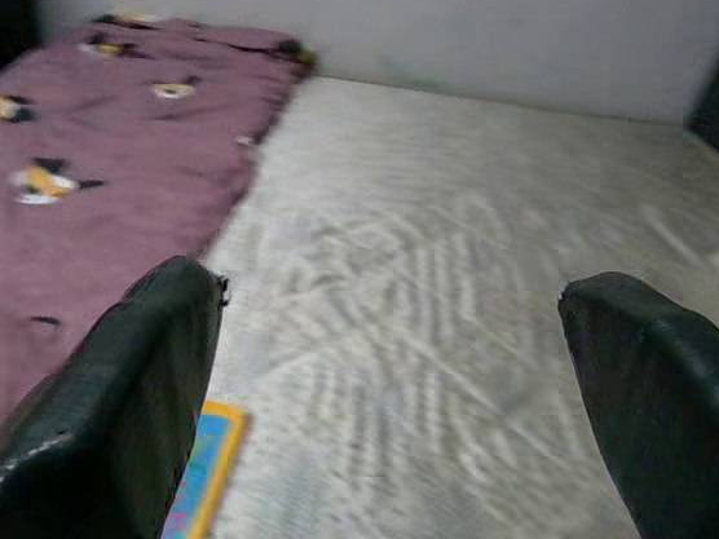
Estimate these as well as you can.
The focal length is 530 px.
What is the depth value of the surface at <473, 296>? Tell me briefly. I'd estimate 0.722 metres.
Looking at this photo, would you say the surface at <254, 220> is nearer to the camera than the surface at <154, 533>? no
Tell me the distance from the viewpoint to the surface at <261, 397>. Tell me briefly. Around 0.540 metres.
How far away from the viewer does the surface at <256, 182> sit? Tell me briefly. Around 0.900 metres.
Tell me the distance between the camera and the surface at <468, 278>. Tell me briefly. Looks like 0.754 metres.
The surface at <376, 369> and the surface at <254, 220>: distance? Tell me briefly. 0.338 metres or so.
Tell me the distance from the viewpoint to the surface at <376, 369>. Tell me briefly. Depth: 0.591 metres.
